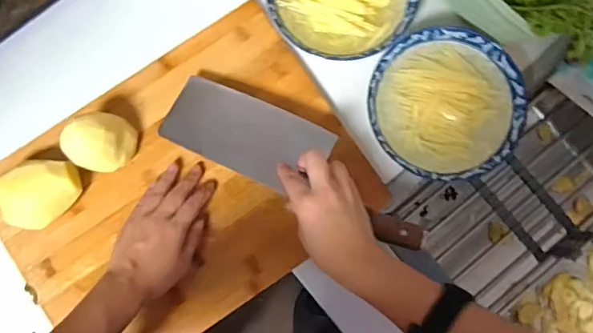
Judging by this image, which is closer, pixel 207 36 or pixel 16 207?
pixel 16 207

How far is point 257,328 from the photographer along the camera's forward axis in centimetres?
125.6

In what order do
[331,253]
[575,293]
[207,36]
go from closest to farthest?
1. [331,253]
2. [207,36]
3. [575,293]

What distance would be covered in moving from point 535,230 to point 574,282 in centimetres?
17.8

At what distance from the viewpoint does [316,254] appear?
0.466 meters

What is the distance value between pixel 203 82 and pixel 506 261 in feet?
1.540

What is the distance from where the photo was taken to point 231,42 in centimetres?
61.9

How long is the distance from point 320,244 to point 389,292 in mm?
76

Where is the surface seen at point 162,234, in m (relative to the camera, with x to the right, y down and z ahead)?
(-0.141, 0.071, 0.523)

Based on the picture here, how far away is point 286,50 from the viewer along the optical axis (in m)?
0.620

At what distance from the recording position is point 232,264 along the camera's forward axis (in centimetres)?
59.1

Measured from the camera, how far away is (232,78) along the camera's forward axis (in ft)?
2.028

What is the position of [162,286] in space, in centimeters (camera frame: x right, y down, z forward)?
(-13.6, 12.1, 50.5)

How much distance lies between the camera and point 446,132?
23.27 inches

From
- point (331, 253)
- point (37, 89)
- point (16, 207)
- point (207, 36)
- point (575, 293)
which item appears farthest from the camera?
point (575, 293)

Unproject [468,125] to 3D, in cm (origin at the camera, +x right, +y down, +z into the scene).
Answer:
(20.2, -4.9, 58.8)

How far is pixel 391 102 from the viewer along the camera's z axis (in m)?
0.593

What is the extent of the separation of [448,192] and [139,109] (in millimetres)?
500

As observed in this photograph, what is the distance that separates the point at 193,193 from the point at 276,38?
0.715ft

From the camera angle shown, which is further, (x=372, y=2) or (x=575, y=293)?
(x=575, y=293)

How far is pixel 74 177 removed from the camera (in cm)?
56.6

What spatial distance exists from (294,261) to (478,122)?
27.3cm
